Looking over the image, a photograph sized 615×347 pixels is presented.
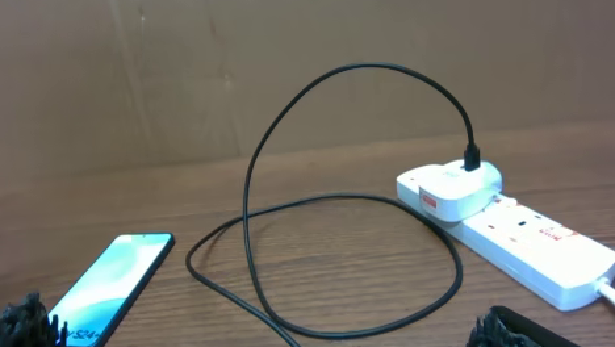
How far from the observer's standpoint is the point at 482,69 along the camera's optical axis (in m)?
0.565

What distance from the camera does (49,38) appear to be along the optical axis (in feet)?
1.937

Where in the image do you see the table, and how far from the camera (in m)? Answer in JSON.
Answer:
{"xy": [358, 209], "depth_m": 0.468}

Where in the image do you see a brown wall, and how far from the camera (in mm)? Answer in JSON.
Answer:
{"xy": [251, 26], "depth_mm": 564}

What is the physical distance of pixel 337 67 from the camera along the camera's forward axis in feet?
1.898

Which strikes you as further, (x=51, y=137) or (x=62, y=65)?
(x=51, y=137)

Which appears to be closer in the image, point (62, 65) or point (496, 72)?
point (496, 72)

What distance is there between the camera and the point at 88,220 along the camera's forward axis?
0.536 m

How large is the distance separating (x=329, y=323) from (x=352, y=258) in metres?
0.080

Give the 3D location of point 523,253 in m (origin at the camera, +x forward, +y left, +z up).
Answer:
(0.336, -0.163, -0.060)

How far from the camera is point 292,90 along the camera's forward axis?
0.597 m

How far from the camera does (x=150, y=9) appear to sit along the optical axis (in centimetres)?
56.3

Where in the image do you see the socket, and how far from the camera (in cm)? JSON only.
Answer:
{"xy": [542, 249], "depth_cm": 33.7}

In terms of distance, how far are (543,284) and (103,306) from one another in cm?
35.8

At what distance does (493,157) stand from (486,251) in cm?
19.6

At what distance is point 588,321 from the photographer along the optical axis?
0.992 ft

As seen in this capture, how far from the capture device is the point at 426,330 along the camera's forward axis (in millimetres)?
312

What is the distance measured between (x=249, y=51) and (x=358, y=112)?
172mm

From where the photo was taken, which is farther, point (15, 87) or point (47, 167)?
point (47, 167)

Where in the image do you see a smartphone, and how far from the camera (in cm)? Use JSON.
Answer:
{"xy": [114, 274], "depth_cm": 40.8}

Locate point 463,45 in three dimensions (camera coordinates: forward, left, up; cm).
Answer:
(55.4, -19.6, 16.3)
